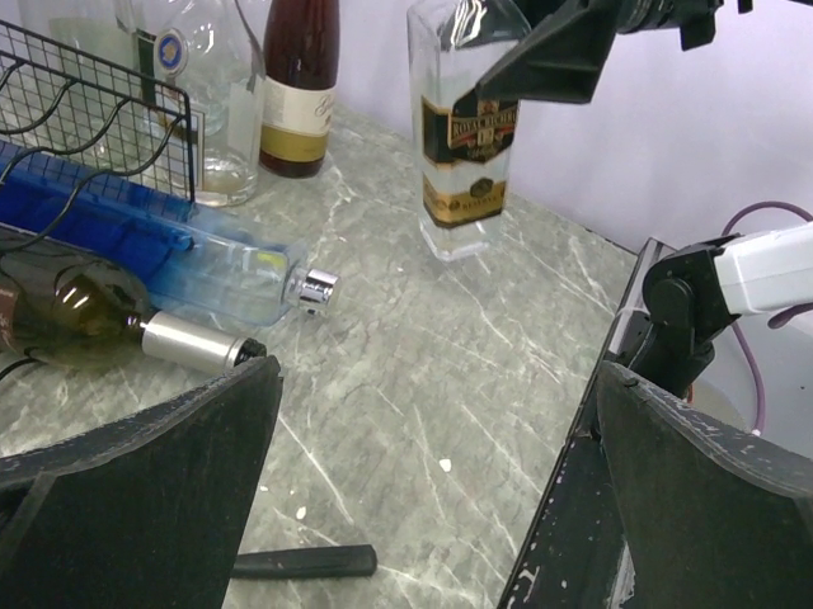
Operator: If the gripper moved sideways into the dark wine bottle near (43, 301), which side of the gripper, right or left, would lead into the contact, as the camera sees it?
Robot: left
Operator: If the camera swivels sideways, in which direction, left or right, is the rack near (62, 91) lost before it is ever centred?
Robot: right
